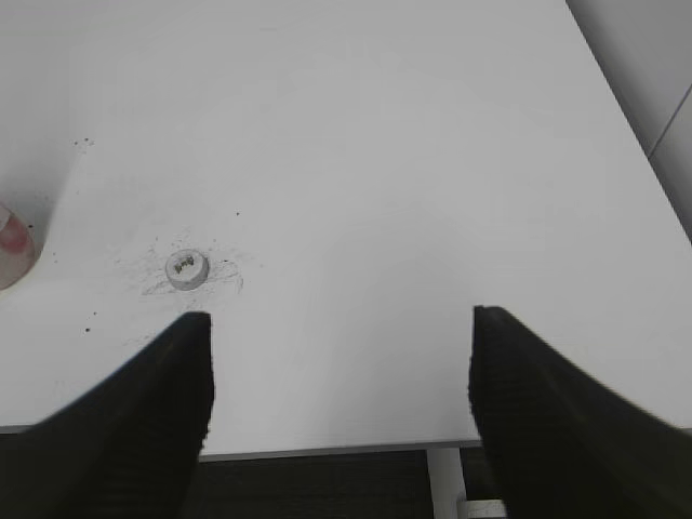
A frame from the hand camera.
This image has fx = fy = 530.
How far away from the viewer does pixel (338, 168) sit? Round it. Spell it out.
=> forty-five centimetres
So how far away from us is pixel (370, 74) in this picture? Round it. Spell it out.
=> fifty-one centimetres
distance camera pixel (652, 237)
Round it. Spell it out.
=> forty centimetres
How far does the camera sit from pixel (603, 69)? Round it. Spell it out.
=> fifty-five centimetres
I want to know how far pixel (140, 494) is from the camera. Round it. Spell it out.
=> eight centimetres
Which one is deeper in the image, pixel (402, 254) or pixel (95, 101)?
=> pixel (95, 101)
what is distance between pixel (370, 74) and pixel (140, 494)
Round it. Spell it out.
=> forty-eight centimetres
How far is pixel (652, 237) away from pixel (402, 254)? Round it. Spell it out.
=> nineteen centimetres
